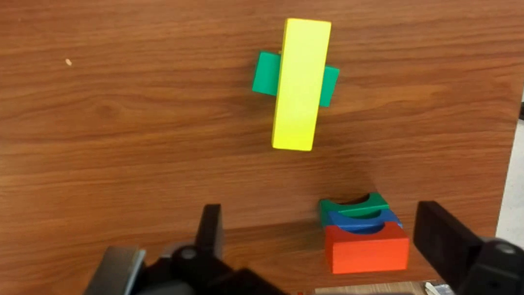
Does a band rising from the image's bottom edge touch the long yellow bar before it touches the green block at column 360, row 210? No.
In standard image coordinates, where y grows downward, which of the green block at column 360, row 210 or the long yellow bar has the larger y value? The green block.
